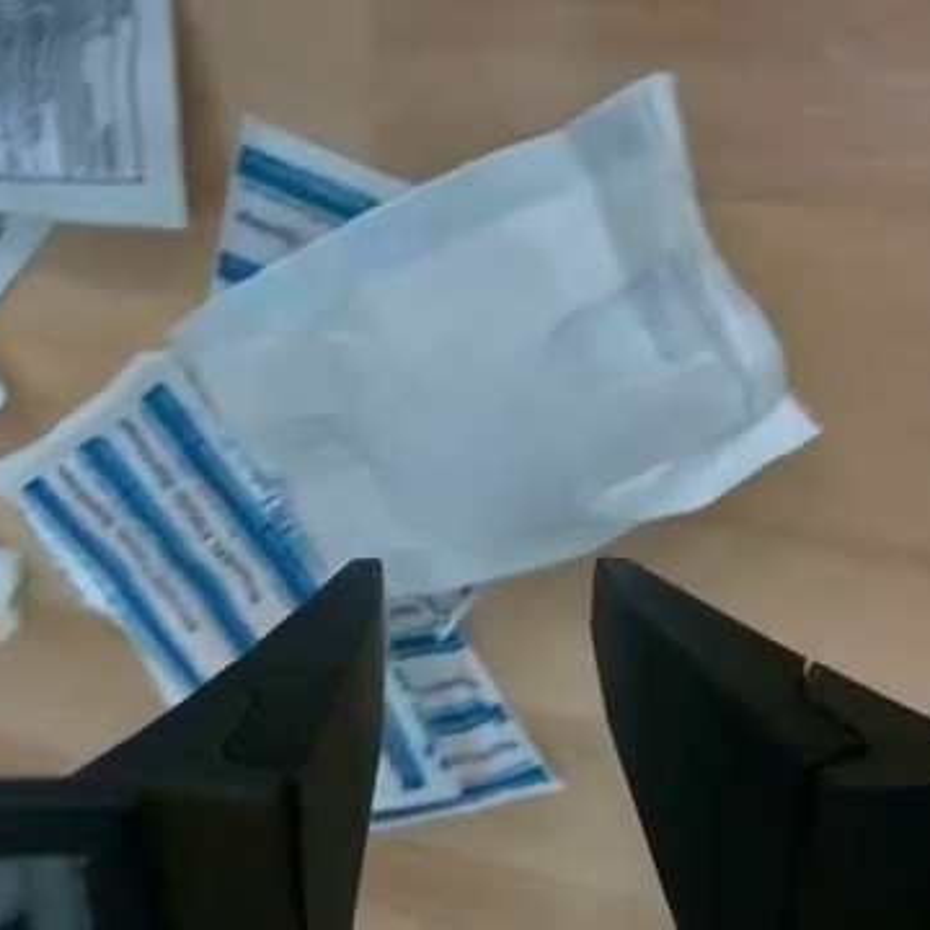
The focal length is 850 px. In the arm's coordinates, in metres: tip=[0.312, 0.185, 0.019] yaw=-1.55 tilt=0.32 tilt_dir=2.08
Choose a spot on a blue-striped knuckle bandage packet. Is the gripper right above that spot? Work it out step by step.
Blue-striped knuckle bandage packet: at (169, 533)
Going straight down, the gripper lands at: (541, 511)
Error right in the picture ≈ -0.066 m
Error up in the picture ≈ -0.016 m
Picture right, in the arm's axes = (cos(yaw), sin(yaw)) = (cos(-1.55), sin(-1.55)) = (0.021, -1.000)
Picture up, in the arm's axes = (-sin(yaw), cos(yaw)) = (1.000, 0.021)
Move = error right × picture right + error up × picture up = -0.066 × (0.021, -1.000) + (-0.016) × (1.000, 0.021) = (-0.017, 0.066) m
Goal = tip + move = (0.312, 0.185) + (-0.017, 0.066) = (0.295, 0.251) m
Distance to move = √((-0.017)² + 0.066²) = 0.068 m
Lined up (within 0.02 m)? 0.068 ≥ 0.02, so no
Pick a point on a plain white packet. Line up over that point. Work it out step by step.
Plain white packet: at (492, 370)
Going straight down, the gripper lands at: (541, 511)
Error right in the picture ≈ -0.009 m
Error up in the picture ≈ 0.023 m
Picture right, in the arm's axes = (cos(yaw), sin(yaw)) = (cos(-1.55), sin(-1.55)) = (0.021, -1.000)
Picture up, in the arm's axes = (-sin(yaw), cos(yaw)) = (1.000, 0.021)
Move = error right × picture right + error up × picture up = -0.009 × (0.021, -1.000) + 0.023 × (1.000, 0.021) = (0.023, 0.009) m
Goal = tip + move = (0.312, 0.185) + (0.023, 0.009) = (0.335, 0.194) m
Distance to move = √(0.023² + 0.009²) = 0.025 m
Already lined up (within 0.02 m)? 0.025 ≥ 0.02, so no
